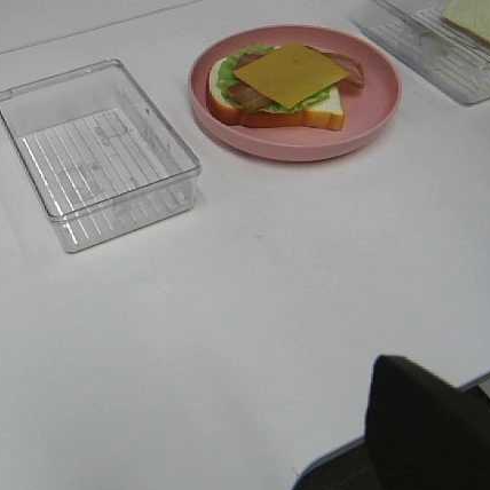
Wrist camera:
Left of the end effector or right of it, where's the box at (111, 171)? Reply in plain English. Relative to the gripper, the box at (111, 171) is on the left.
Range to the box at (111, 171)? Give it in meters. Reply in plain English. From where the picture was taken, the box at (111, 171) is about 0.538 metres away.
